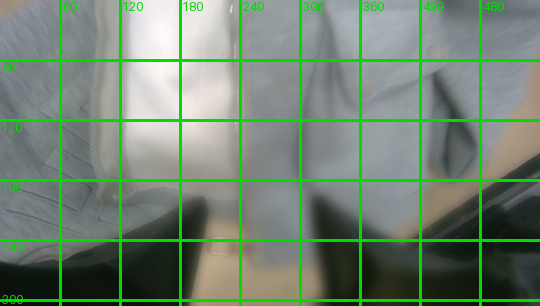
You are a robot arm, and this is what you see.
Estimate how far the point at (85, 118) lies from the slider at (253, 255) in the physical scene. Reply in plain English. Straight-line distance, the slider at (253, 255) to the point at (85, 118): 173 mm.
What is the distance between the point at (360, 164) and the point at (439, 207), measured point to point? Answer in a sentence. The segment joining the point at (360, 164) and the point at (439, 207) has a length of 164 mm.
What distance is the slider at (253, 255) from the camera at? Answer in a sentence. The estimated depth of the slider at (253, 255) from the camera is 250 mm.
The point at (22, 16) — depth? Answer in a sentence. The estimated depth of the point at (22, 16) from the camera is 160 mm.
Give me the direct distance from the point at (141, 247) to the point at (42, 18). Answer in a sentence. The point at (42, 18) lies at a distance from the point at (141, 247) of about 171 mm.
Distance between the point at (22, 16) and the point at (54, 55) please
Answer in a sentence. Measured in 3D, the distance from the point at (22, 16) to the point at (54, 55) is 24 mm.
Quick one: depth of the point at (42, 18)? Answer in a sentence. The depth at the point at (42, 18) is 163 mm.
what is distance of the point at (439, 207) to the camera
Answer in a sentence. The point at (439, 207) appears at a camera distance of 331 mm.
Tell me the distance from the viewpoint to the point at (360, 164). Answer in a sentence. The distance from the camera to the point at (360, 164) comes out to 241 mm.
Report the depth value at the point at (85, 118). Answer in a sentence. Measured from the camera, the point at (85, 118) is 181 mm away.
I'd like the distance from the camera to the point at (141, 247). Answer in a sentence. In camera coordinates, the point at (141, 247) has a depth of 79 mm.
